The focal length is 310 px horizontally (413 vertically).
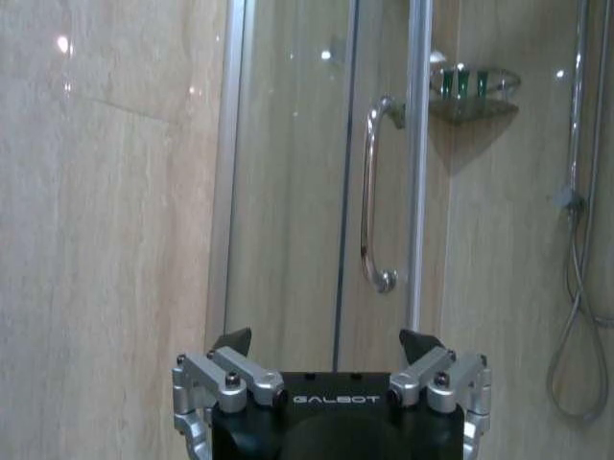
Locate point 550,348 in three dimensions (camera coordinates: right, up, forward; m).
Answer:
(0.657, -0.240, 0.862)

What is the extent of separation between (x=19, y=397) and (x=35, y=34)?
43.9cm

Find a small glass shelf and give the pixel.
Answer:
(473, 91)

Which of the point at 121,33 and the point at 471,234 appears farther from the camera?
the point at 471,234

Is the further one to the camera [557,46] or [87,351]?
[557,46]

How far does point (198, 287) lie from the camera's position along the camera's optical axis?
2.143ft

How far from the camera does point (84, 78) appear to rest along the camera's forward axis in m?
0.54

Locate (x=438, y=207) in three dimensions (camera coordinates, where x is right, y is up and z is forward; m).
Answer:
(0.453, 0.069, 1.120)

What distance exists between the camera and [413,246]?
0.33 metres

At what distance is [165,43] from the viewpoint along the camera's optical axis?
1.986 feet

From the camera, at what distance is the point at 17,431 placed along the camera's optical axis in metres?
0.50

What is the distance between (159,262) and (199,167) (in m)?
0.16

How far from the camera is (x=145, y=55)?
1.924ft

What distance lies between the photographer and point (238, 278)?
66.2 cm

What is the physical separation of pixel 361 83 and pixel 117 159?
45.9 cm

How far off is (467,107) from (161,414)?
1097 millimetres

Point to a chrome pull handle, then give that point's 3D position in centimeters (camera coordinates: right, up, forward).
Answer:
[368, 192], at (5.9, 3.2, 32.5)

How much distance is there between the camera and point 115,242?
56.7 cm

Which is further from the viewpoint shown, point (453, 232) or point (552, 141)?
point (453, 232)
